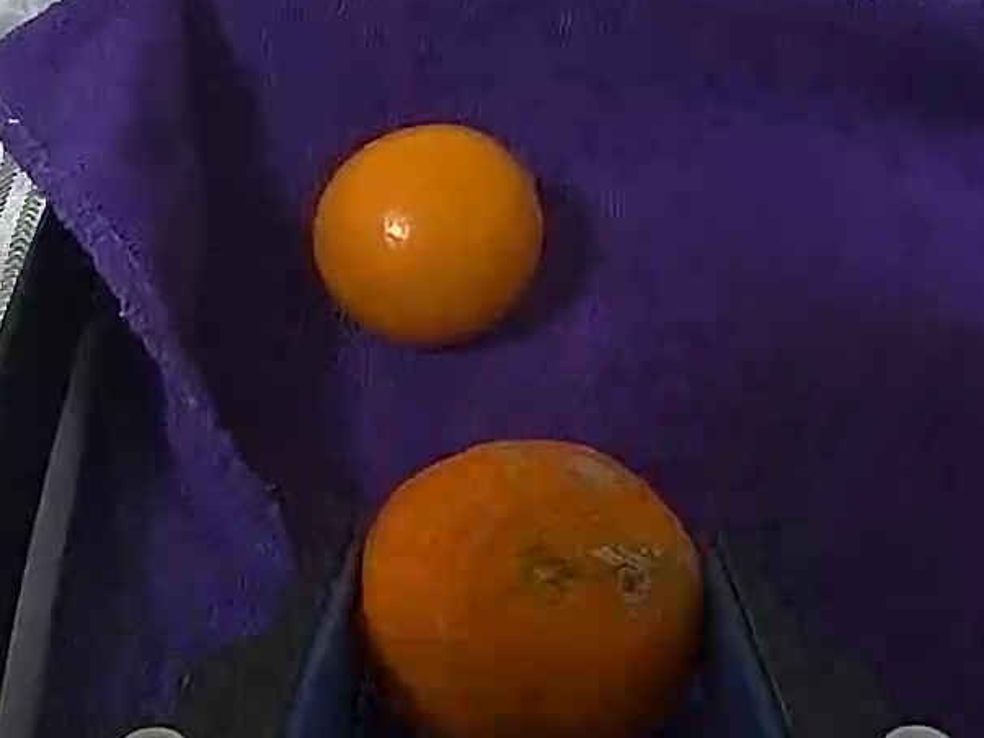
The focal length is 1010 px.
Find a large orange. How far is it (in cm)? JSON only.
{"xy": [524, 590], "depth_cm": 10.0}
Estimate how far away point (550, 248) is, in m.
0.172
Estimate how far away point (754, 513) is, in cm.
14.3
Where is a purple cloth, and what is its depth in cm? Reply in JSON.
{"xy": [914, 288], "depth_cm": 17.5}
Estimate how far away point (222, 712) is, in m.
0.082
